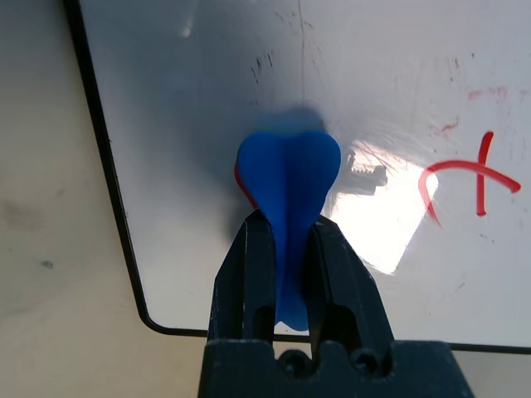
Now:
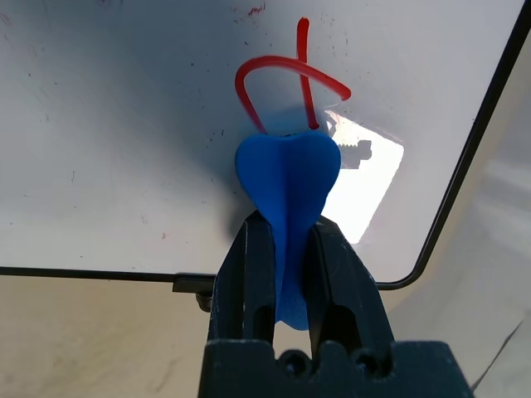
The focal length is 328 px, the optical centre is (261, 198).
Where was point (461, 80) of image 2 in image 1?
out of view
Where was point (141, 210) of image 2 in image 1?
hidden
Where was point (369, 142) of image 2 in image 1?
moved
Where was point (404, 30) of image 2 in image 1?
out of view
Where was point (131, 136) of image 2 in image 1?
hidden
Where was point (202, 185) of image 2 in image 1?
hidden
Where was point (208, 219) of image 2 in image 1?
hidden
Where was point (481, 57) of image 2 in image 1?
out of view
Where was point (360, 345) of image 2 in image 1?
on the gripper
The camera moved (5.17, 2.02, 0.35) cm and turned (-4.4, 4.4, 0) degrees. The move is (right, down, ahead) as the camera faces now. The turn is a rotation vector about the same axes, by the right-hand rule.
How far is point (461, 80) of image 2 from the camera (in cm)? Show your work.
In image 1: out of view, so can't triangulate
Depth by eye ≈ 11.5 cm
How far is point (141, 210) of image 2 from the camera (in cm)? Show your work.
In image 1: hidden, so can't triangulate
Depth by eye ≈ 14.1 cm
